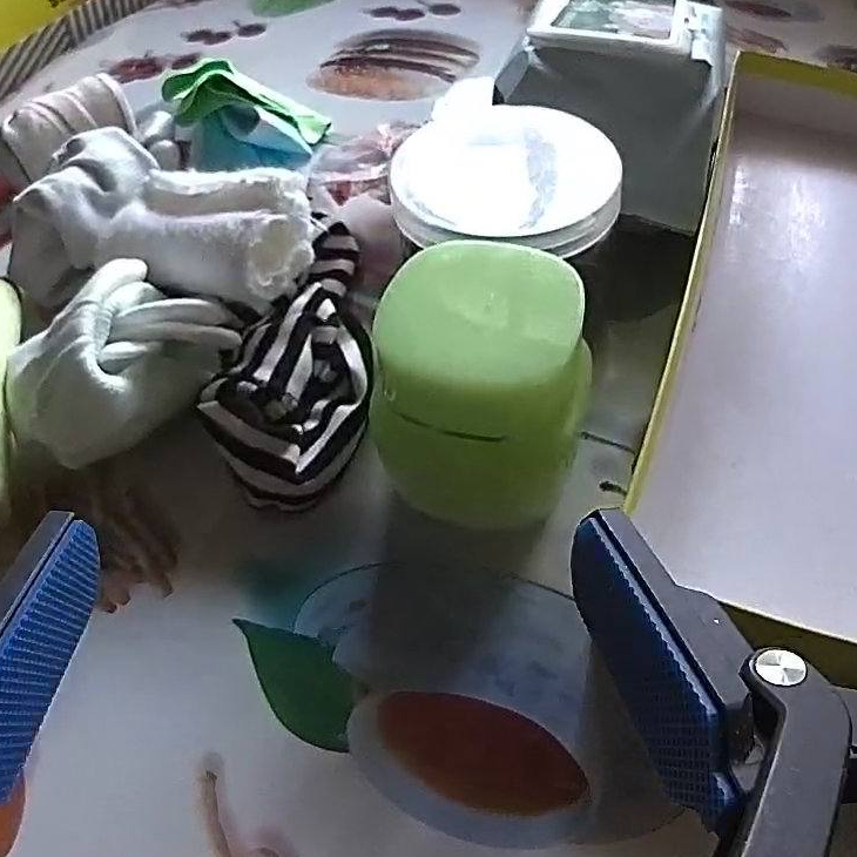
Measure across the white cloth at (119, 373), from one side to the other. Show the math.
True size ≈ 4.5 cm
Edge pixels: (60, 313), (166, 421)
Size in pixels = √((166 − 60)² + (421 − 313)²) = 151 px
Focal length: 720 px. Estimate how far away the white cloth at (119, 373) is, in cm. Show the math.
Depth = focal length × true size / size in pixels = 720 × 4.5 / 151 = 21.5 cm
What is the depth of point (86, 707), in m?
0.167
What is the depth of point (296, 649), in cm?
17.2
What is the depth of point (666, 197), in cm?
22.2
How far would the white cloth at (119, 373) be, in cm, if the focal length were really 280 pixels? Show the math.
Depth = focal length × true size / size in pixels = 280 × 4.5 / 151 = 8.3 cm
